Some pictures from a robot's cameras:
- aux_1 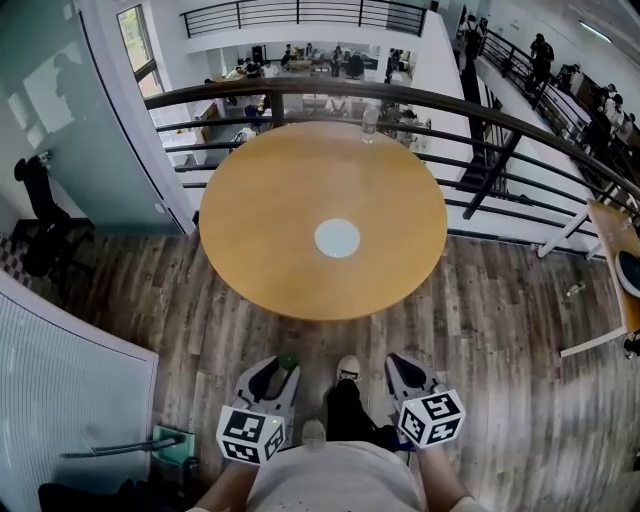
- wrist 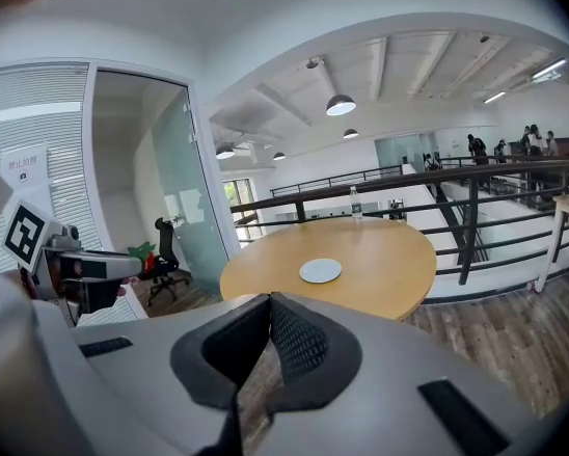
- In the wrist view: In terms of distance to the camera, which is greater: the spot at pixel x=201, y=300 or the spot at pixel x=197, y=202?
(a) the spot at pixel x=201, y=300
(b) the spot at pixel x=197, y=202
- (a)
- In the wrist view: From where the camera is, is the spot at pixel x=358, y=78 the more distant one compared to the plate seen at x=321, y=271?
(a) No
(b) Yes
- (b)
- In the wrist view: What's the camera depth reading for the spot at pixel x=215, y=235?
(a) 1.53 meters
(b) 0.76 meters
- (a)
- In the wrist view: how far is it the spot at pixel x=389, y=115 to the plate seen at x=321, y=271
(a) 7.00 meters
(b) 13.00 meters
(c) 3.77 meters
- (a)
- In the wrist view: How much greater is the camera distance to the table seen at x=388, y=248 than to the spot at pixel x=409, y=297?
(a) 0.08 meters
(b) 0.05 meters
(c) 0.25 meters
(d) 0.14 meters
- (c)
